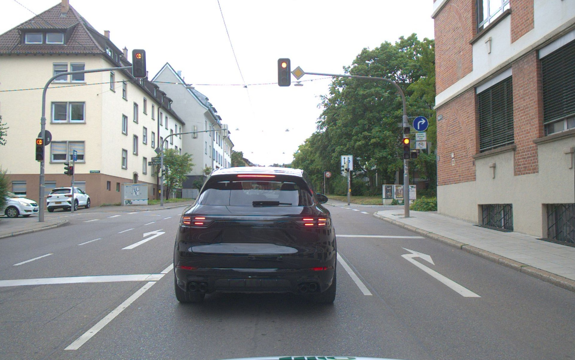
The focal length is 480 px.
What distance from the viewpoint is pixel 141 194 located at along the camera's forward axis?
38543 millimetres

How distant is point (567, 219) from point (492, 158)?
12.5 ft

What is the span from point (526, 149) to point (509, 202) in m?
1.65

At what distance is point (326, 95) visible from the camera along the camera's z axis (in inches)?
2153

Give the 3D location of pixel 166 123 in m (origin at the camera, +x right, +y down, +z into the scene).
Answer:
(-15.30, -6.22, 58.93)

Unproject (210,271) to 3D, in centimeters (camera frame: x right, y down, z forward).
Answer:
(-91, 100, 535)

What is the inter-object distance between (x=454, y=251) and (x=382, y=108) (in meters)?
38.3

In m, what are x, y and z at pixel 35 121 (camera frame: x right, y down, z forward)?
(-19.57, -4.02, 36.87)

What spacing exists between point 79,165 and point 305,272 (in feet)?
116

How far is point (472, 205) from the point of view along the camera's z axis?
650 inches

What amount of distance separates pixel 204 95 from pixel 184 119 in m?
4.59

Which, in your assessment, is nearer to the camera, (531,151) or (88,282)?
(88,282)

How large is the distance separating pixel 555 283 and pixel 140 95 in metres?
45.1

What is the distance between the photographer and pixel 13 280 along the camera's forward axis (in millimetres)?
7770

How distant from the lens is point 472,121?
1653 cm

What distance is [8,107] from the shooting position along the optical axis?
121 ft

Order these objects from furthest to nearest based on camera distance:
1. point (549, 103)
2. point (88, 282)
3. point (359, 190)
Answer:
point (359, 190), point (549, 103), point (88, 282)

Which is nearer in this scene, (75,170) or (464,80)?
(464,80)

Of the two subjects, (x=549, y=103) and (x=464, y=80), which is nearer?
(x=549, y=103)

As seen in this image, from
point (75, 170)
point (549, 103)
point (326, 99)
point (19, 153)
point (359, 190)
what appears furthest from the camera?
point (359, 190)

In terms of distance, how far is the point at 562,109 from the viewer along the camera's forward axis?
11748mm

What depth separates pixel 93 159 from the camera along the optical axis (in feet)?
121

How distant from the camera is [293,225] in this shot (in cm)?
537
